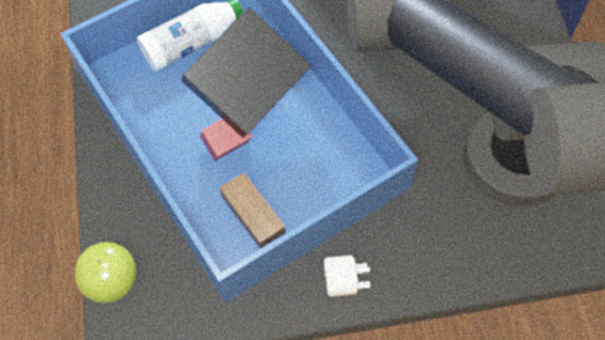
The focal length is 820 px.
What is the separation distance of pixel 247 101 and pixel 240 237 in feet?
0.52

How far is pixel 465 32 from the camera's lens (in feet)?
2.75

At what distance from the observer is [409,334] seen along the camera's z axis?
164.8cm

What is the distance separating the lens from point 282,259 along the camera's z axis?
91.6cm

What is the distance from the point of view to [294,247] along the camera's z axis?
90.8 cm

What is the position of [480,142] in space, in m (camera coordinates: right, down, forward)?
(0.213, -0.033, 0.973)

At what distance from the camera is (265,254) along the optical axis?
872mm

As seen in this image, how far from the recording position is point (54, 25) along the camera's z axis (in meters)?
2.00

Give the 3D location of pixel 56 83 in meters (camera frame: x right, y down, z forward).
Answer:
(-0.580, -0.203, 1.923)

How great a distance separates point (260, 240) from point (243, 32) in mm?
239

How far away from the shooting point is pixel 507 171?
955 mm

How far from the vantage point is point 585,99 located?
0.70 metres
